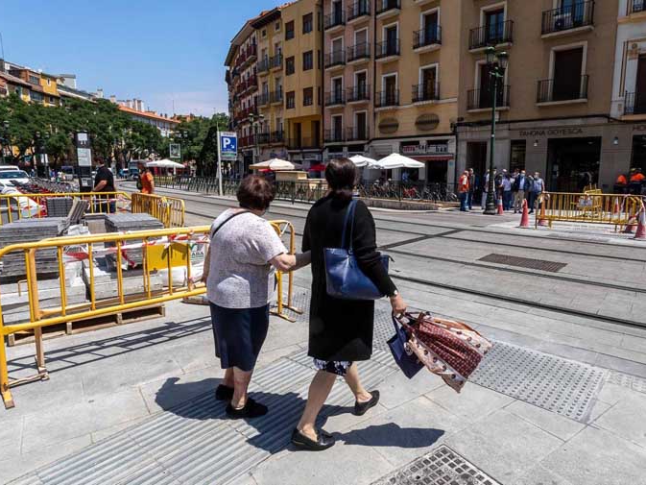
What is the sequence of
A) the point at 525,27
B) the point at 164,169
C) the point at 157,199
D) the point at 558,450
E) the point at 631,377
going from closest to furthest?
the point at 558,450 → the point at 631,377 → the point at 157,199 → the point at 525,27 → the point at 164,169

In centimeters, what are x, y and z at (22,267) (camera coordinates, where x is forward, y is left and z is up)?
(710, 466, -39)

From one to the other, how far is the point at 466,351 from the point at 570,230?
467 inches

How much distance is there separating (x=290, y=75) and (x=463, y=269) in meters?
37.2

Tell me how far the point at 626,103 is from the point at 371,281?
2339 cm

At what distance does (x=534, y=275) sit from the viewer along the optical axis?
7.47 m

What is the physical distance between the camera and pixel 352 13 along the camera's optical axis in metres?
33.3

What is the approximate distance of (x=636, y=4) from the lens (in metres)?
19.7

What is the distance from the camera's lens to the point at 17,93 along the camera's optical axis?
58906 mm

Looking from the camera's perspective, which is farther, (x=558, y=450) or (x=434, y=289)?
(x=434, y=289)

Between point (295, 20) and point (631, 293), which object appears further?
point (295, 20)

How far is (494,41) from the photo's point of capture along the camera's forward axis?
24572mm

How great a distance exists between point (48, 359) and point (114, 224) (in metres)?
3.39

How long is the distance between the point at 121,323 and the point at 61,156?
67.3 m

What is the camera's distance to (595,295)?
20.5 feet

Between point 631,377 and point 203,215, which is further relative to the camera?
point 203,215

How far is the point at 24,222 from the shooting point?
7.58m

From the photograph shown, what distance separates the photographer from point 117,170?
8032cm

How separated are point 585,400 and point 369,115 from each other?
3162cm

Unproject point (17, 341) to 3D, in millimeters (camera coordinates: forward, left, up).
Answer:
(4534, 3018, -979)

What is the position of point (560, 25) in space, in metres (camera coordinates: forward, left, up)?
(21.99, -11.88, 10.87)

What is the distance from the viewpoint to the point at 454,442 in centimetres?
283

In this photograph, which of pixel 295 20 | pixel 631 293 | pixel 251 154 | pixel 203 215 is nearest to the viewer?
pixel 631 293
